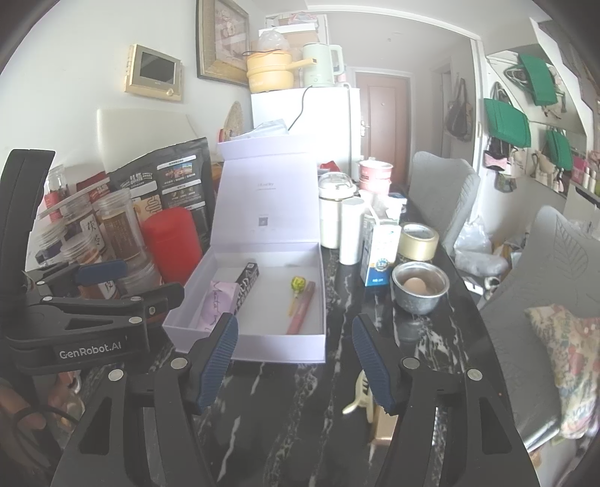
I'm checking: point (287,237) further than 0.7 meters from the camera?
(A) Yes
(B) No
(B) No
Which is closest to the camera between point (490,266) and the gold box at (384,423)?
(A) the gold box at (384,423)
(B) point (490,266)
(A) the gold box at (384,423)
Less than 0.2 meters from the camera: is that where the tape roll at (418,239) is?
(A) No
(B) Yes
(A) No
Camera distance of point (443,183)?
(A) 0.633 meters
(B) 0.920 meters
(A) 0.633 meters
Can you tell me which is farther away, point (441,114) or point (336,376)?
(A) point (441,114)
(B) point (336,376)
(A) point (441,114)
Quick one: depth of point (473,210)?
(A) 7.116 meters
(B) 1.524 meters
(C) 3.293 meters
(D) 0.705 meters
(B) 1.524 meters
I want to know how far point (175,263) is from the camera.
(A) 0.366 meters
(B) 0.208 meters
(A) 0.366 meters
